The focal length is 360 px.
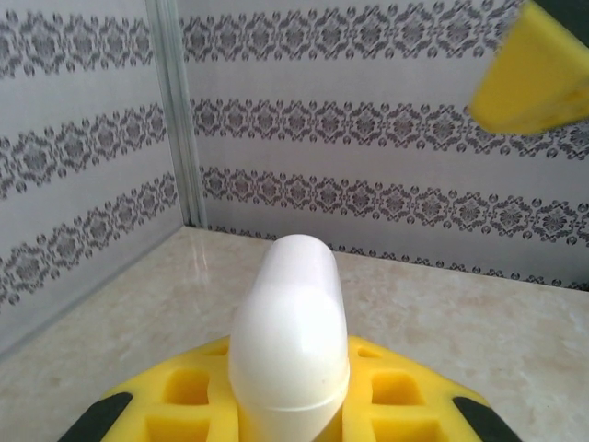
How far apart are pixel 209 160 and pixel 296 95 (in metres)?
0.229

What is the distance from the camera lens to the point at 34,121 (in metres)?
0.462

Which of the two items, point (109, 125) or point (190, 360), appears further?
point (109, 125)

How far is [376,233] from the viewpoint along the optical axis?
664 millimetres

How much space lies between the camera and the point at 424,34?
505 millimetres

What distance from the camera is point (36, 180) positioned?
47.4 cm

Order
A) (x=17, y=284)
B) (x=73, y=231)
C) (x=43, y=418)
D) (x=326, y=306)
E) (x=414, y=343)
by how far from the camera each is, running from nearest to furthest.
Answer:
(x=326, y=306)
(x=43, y=418)
(x=414, y=343)
(x=17, y=284)
(x=73, y=231)

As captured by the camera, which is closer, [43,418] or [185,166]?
[43,418]

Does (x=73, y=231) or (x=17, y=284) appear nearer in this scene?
(x=17, y=284)

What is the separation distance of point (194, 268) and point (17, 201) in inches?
10.13

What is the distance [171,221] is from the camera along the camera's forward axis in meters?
0.746

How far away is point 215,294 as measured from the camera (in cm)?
53.2

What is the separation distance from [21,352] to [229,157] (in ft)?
1.473

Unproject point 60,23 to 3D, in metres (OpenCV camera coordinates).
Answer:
(-0.303, -0.267, 0.476)

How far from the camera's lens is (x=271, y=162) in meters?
0.682

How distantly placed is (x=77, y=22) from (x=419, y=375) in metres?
0.617

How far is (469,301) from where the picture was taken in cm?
49.9

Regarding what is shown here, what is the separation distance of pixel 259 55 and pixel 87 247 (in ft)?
1.364

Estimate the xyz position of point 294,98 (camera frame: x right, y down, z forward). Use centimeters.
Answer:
(1.0, -21.2, 61.3)

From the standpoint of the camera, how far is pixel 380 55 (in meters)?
0.537

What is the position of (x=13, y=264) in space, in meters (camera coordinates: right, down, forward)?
(-0.353, 0.052, 0.459)

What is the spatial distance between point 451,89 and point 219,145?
417mm

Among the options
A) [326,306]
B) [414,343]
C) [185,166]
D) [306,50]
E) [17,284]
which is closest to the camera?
[326,306]
